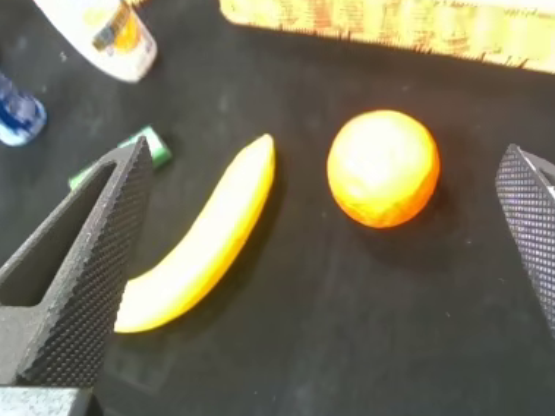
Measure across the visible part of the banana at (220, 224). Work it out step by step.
True span ≈ 15.2 cm
Edges: (130, 332), (274, 162)
Span in pixels = √((274 - 130)² + (332 - 162)²) = 223 px
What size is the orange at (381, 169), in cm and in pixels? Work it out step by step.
True span ≈ 7.2 cm
Edges: (356, 220), (408, 116)
Span in pixels = √((408 - 356)² + (220 - 116)²) = 116 px
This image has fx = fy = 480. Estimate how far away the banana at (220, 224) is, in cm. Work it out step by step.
Depth = focal length · true span / span in pixels = 480 · 15.2 / 223 = 32.7 cm
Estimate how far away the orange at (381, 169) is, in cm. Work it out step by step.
Depth = focal length · true span / span in pixels = 480 · 7.2 / 116 = 29.8 cm
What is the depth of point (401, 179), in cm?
28.3
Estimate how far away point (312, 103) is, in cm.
38.5
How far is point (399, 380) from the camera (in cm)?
28.6
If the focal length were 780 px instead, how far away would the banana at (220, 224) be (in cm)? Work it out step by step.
Depth = focal length · true span / span in pixels = 780 · 15.2 / 223 = 53.2 cm
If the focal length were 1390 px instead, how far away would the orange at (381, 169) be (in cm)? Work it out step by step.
Depth = focal length · true span / span in pixels = 1390 · 7.2 / 116 = 86.3 cm
